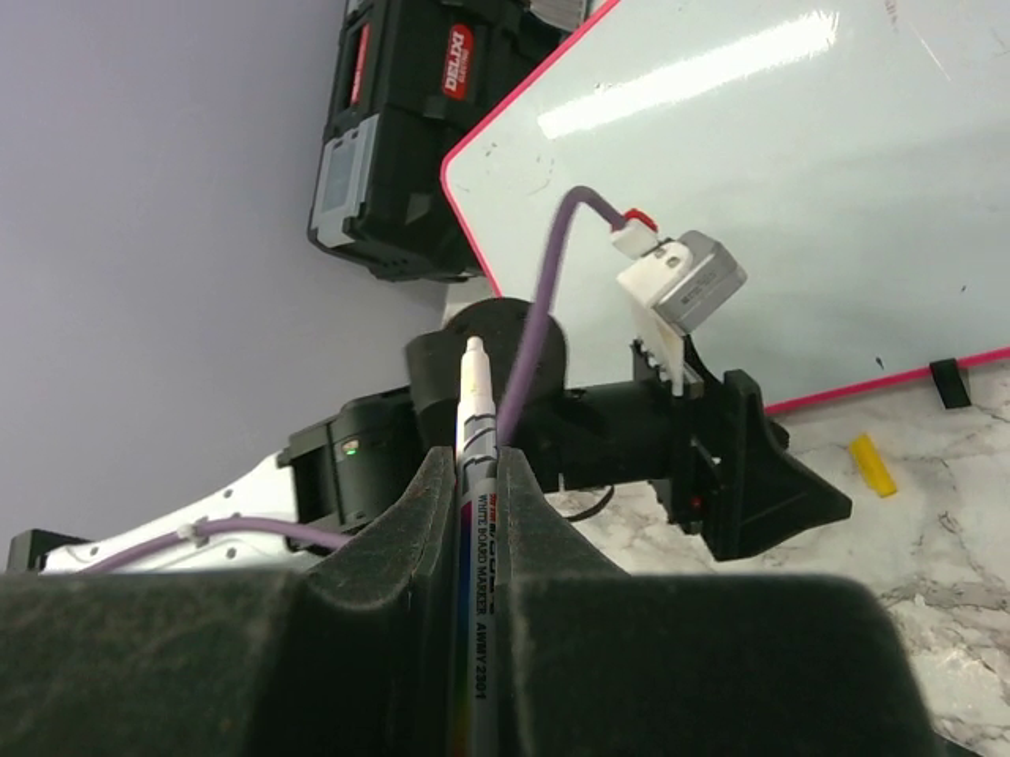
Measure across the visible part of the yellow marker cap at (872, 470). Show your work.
Actual size ≈ 4.0 cm
Edges: (856, 439), (887, 496)
Size in the image = sqrt((887 - 856)^2 + (496 - 439)^2) = 65 px
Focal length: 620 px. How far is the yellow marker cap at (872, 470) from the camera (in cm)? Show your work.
Depth = focal length * actual size / size in the image = 620 * 4.0 / 65 = 38.2 cm
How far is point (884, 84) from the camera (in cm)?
32.6
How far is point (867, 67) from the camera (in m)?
0.327
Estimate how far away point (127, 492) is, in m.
0.697
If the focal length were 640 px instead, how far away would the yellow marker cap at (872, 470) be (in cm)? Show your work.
Depth = focal length * actual size / size in the image = 640 * 4.0 / 65 = 39.4 cm
